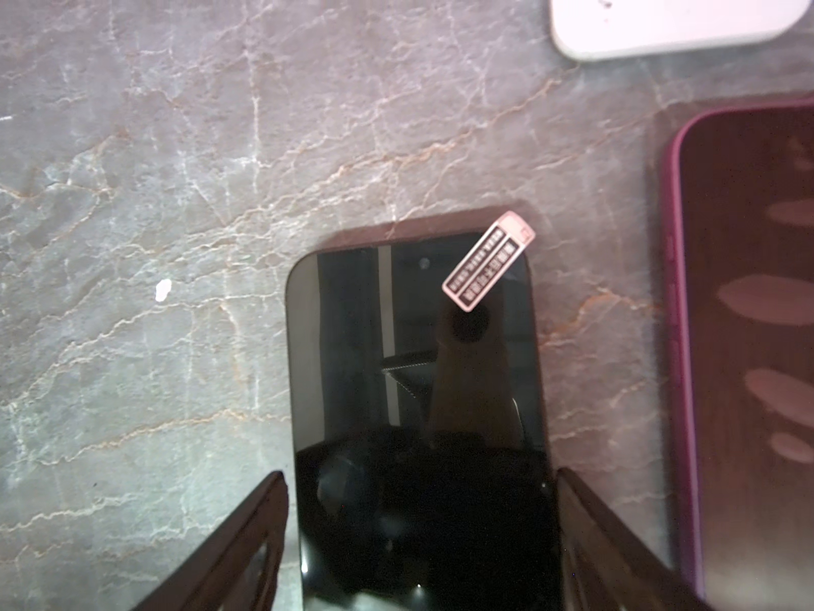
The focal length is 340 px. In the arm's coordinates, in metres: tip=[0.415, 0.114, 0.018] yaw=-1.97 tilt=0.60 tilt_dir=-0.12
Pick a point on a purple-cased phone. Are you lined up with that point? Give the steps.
Purple-cased phone: pixel (802, 344)
Spot straight below the gripper: (410, 492)
Offset right in the image ~ 0.097 m
Offset up in the image ~ 0.038 m
Image right, in the arm's axes = (cos(yaw), sin(yaw)) = (cos(-1.97), sin(-1.97)) = (-0.389, -0.921)
Image up, in the arm's axes = (-sin(yaw), cos(yaw)) = (0.921, -0.389)
Move = offset right * image right + offset up * image up = 0.097 * (-0.389, -0.921) + 0.038 * (0.921, -0.389) = (-0.003, -0.104) m
New position = tip + move = (0.415, 0.114) + (-0.003, -0.104) = (0.412, 0.010) m
Length of the move = sqrt((-0.003)**2 + (-0.104)**2) = 0.104 m
Lined up (within 0.02 m)? 0.104 >= 0.02, so no
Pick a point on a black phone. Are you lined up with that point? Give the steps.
Black phone: pixel (408, 395)
Spot straight below the gripper: (410, 492)
Offset right in the image ~ 0.000 m
Offset up in the image ~ 0.024 m
Image right, in the arm's axes = (cos(yaw), sin(yaw)) = (cos(-1.97), sin(-1.97)) = (-0.389, -0.921)
Image up, in the arm's axes = (-sin(yaw), cos(yaw)) = (0.921, -0.389)
Move = offset right * image right + offset up * image up = 0.000 * (-0.389, -0.921) + 0.024 * (0.921, -0.389) = (0.022, -0.009) m
New position = tip + move = (0.415, 0.114) + (0.022, -0.009) = (0.437, 0.105) m
Length of the move = sqrt(0.022**2 + (-0.009)**2) = 0.024 m
Lined up (within 0.02 m)? 0.024 >= 0.02, so no
